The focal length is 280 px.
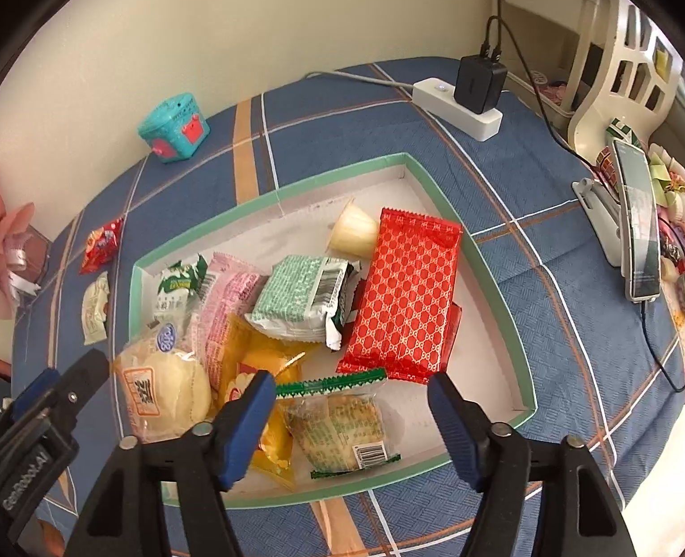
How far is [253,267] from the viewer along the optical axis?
0.220m

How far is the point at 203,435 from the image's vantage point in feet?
0.219

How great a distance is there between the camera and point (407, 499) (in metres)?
0.138

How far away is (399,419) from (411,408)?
0.036 feet

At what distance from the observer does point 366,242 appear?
0.193 meters

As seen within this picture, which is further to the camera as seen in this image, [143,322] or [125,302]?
[125,302]

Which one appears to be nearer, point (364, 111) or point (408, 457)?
point (408, 457)

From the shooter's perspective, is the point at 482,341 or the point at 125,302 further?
the point at 125,302

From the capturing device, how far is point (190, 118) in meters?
0.304

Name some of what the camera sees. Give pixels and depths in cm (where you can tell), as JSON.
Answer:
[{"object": "black charger", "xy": [478, 82], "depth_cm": 21.1}, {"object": "bagged round bun", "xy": [165, 389], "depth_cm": 12.3}, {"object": "clear green-edged pastry bag", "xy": [340, 423]}, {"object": "yellow packet", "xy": [250, 358], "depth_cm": 15.1}, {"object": "red patterned packet", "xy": [407, 295], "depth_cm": 16.0}, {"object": "pink packet", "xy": [230, 291], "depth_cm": 18.2}]

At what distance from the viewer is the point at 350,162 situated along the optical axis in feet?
0.874

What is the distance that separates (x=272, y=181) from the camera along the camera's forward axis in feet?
0.889

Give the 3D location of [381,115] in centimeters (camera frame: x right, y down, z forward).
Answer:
(4.6, -20.5, 29.7)

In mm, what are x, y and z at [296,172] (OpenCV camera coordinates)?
(-48, -112, 271)

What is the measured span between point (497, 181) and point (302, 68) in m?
0.370

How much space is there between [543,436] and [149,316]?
0.363 m

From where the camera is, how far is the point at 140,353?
0.130 m

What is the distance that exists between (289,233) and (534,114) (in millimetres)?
399
